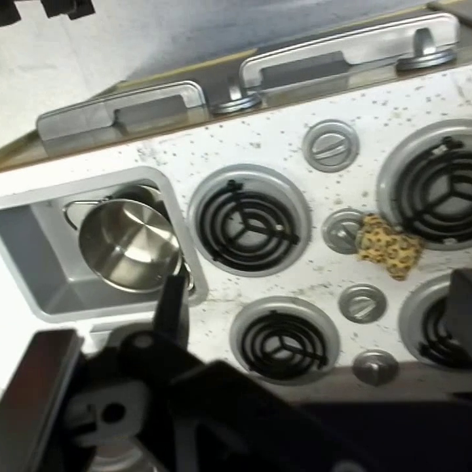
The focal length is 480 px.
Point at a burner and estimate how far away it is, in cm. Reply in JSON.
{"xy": [282, 341], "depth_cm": 60.1}
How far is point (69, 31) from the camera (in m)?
0.94
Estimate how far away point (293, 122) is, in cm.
47.1
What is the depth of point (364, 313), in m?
0.57
